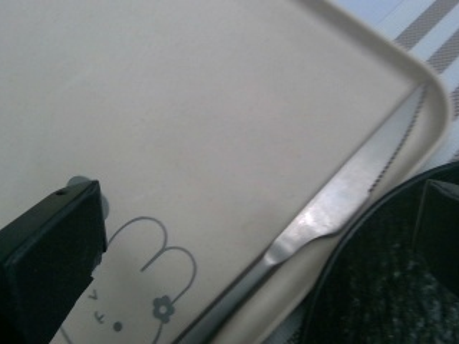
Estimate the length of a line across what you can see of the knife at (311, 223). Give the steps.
True span: about 1.7 cm
Edges: (300, 212), (325, 236)
Span in pixels = sqrt((325 - 300)^2 + (236 - 212)^2) = 35 px
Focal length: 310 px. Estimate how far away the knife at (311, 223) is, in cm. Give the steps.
Distance from the camera = focal length * true span / span in pixels = 310 * 1.7 / 35 = 15.1 cm
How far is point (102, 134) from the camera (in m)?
0.184
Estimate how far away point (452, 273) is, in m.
0.079
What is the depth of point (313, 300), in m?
0.130
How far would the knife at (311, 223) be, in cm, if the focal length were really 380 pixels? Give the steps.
Distance from the camera = focal length * true span / span in pixels = 380 * 1.7 / 35 = 18.5 cm
